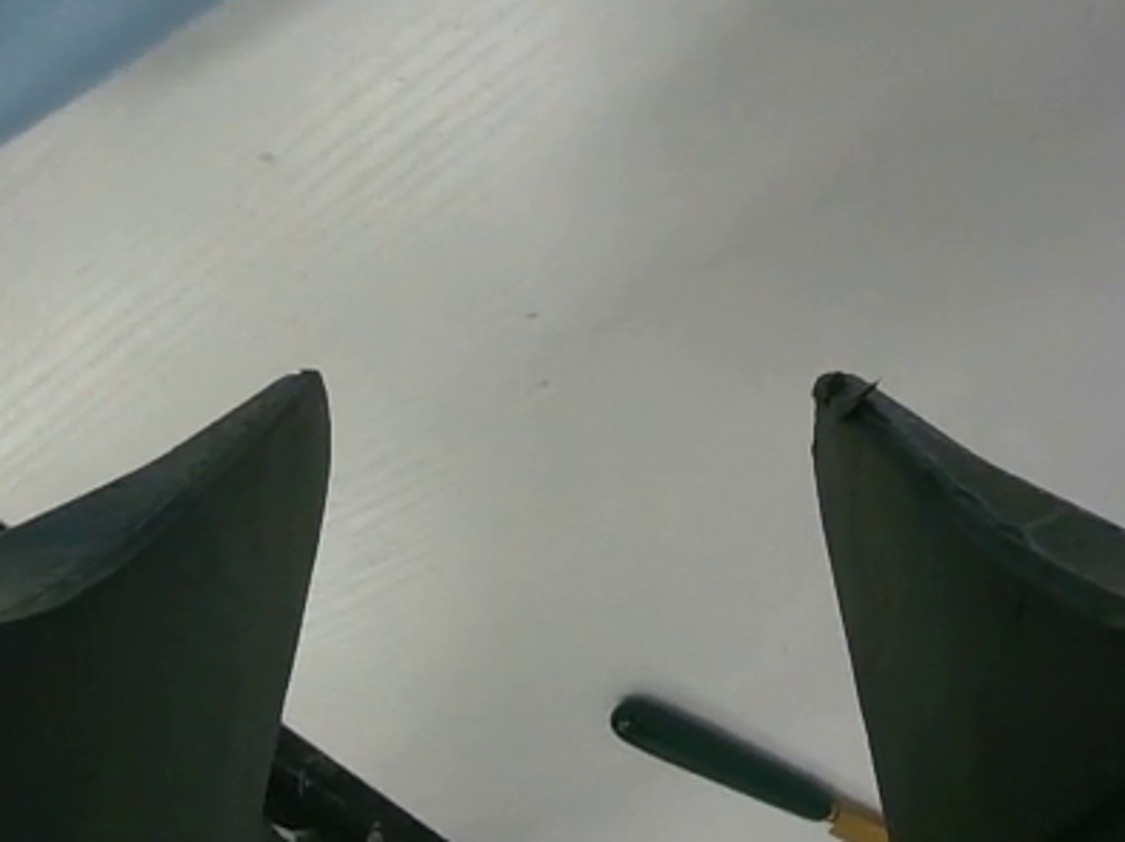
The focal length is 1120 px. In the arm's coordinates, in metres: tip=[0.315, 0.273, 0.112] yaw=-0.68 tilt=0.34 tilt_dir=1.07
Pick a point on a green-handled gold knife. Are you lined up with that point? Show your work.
Green-handled gold knife: pixel (649, 723)
Where the gripper would land: (600, 100)
Gap right in the image ≈ 0.018 m
Gap up in the image ≈ -0.204 m
Image right, in the arm's axes = (cos(yaw), sin(yaw)) = (cos(-0.68), sin(-0.68)) = (0.778, -0.629)
Image up, in the arm's axes = (-sin(yaw), cos(yaw)) = (0.629, 0.778)
Move = gap right × image right + gap up × image up = 0.018 × (0.778, -0.629) + (-0.204) × (0.629, 0.778) = (-0.114, -0.170) m
Target = tip + move = (0.315, 0.273) + (-0.114, -0.170) = (0.201, 0.103) m
Distance to move = √((-0.114)² + (-0.170)²) = 0.205 m
Lined up (within 0.02 m)? 0.205 ≥ 0.02, so no
